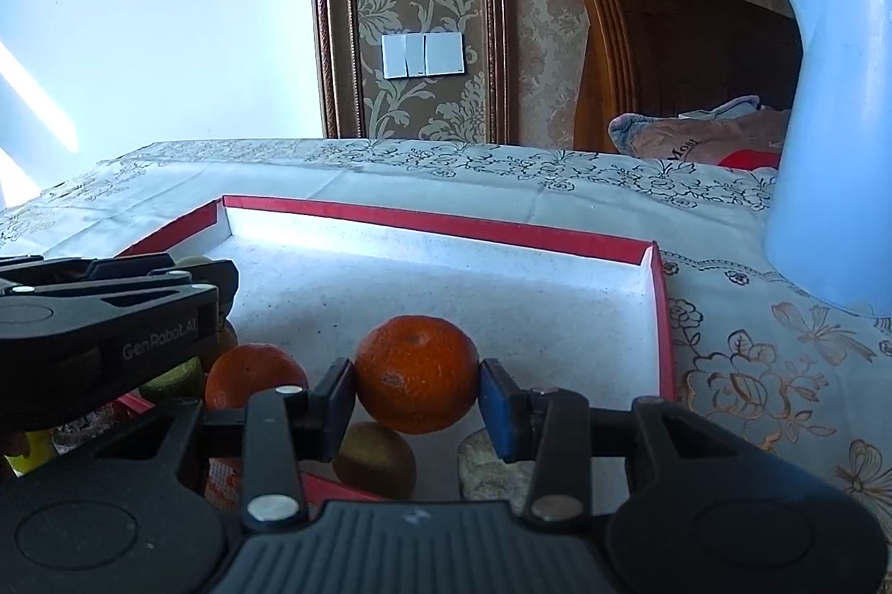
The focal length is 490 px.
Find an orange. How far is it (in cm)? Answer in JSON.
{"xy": [417, 362], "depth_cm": 13.0}
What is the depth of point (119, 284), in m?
0.12
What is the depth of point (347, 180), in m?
0.48
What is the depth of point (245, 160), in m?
0.59
